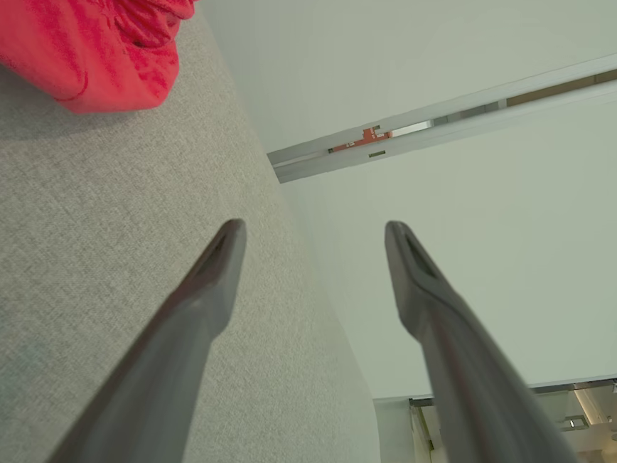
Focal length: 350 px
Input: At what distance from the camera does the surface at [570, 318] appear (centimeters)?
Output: 96.7 cm
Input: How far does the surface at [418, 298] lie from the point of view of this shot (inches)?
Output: 3.3 in
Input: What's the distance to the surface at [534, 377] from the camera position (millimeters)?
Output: 1123 mm
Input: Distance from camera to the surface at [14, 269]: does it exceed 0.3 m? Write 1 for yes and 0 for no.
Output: 0
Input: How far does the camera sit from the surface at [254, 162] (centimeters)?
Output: 37.8 cm
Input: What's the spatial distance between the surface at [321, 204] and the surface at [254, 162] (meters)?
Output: 0.454 m
